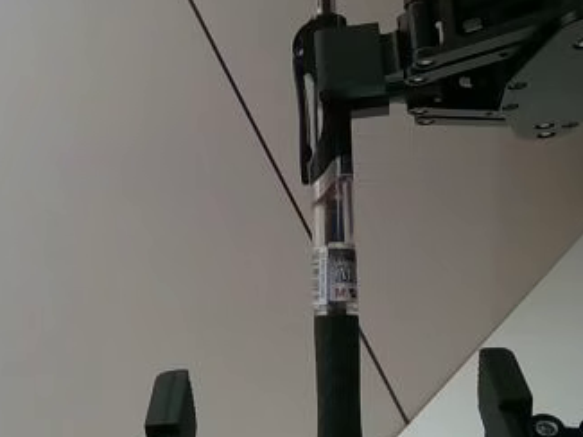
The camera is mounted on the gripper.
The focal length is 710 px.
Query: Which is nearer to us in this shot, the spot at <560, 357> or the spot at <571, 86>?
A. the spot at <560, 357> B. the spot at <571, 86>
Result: B. the spot at <571, 86>
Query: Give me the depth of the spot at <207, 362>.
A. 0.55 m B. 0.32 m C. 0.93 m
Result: A. 0.55 m
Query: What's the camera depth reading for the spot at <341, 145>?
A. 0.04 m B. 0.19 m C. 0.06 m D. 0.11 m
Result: B. 0.19 m
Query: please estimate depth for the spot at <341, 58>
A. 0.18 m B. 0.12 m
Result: A. 0.18 m
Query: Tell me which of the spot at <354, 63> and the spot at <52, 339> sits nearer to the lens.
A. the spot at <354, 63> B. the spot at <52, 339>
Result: A. the spot at <354, 63>
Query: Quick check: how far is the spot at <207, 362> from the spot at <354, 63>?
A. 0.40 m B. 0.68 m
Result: A. 0.40 m
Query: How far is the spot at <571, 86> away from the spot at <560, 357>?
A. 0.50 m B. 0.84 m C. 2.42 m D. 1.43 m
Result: A. 0.50 m
